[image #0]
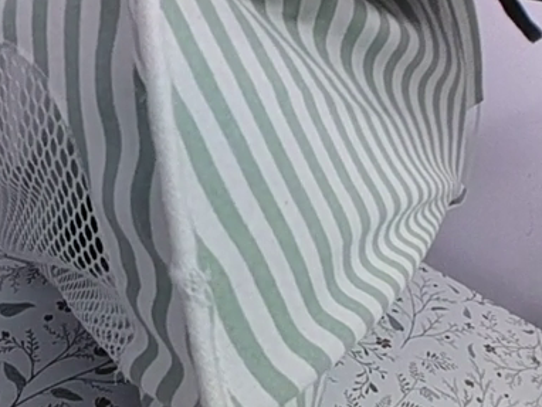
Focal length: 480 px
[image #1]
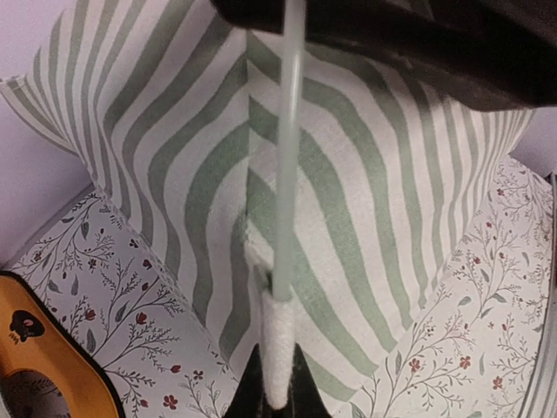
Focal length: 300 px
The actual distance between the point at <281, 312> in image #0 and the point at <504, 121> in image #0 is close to 63.9 cm.
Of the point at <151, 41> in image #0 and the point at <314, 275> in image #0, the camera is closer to the point at <151, 41> in image #0.
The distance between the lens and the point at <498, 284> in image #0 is 70.0 cm.
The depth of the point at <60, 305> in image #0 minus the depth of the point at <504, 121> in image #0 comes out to -27.7 cm.
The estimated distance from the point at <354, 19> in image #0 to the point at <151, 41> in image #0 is 11.9 cm.
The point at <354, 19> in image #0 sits 19.1 cm from the camera.
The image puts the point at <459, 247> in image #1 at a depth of 37.7 cm.
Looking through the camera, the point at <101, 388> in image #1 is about 25.1 cm away.
